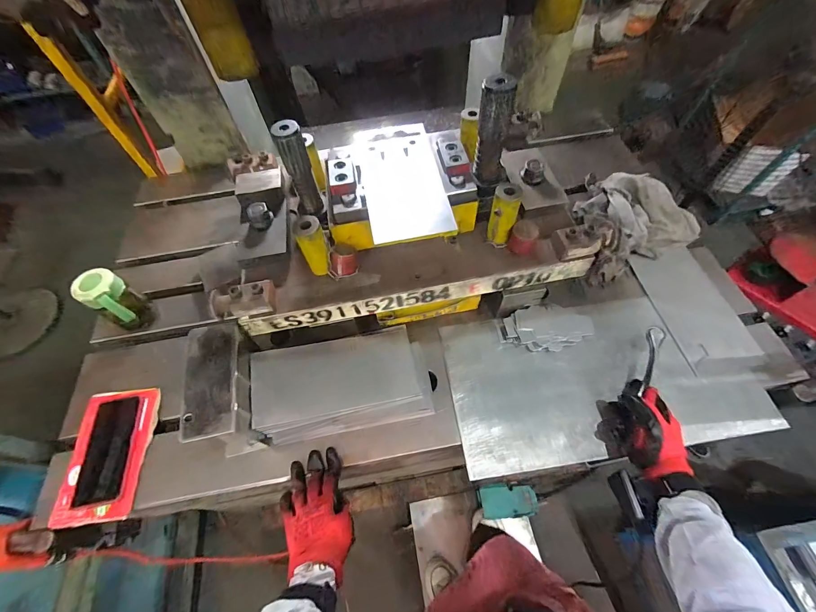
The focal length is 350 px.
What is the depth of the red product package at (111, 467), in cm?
56.2
